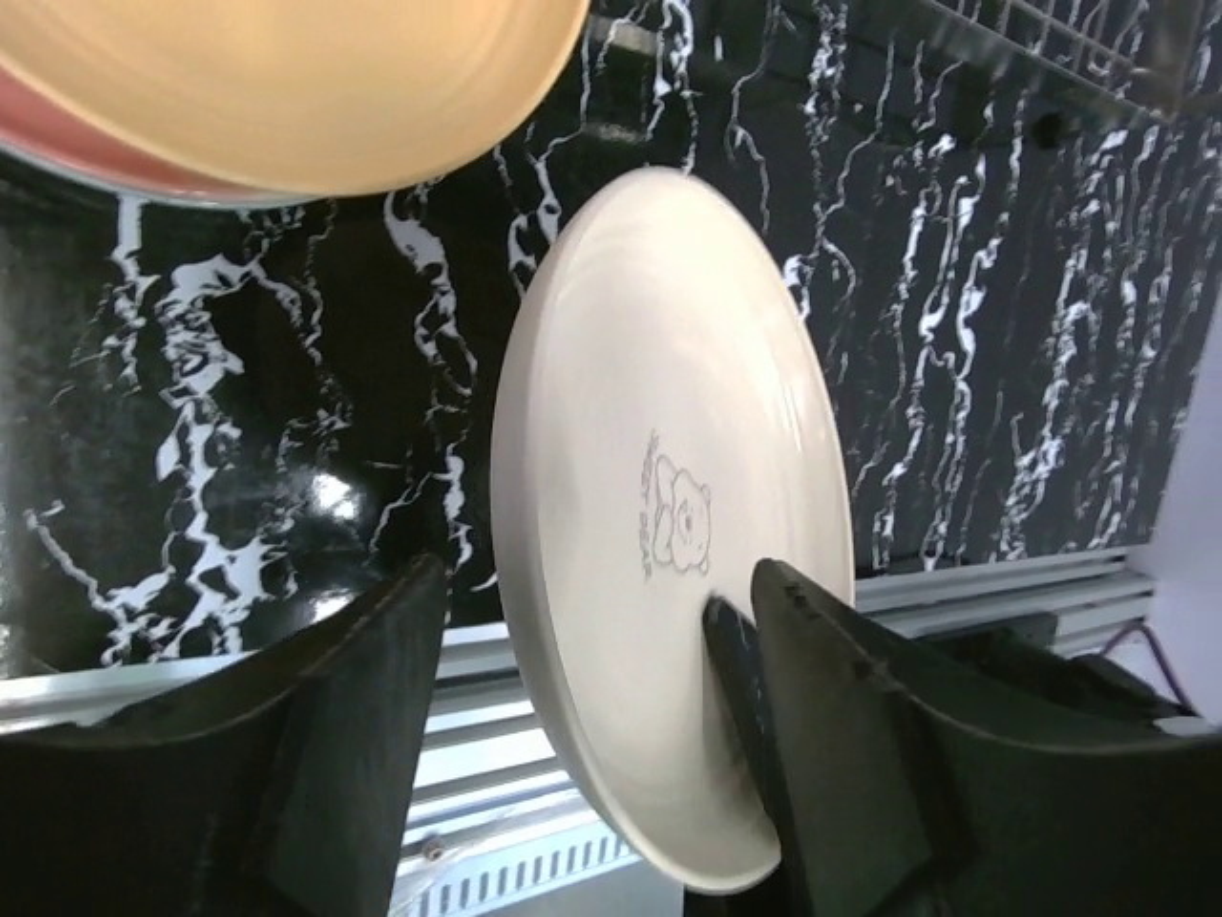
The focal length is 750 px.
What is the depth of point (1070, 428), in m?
0.622
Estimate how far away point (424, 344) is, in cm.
31.8
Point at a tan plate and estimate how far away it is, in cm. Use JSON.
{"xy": [302, 96], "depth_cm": 21.8}
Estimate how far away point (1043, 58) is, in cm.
46.7
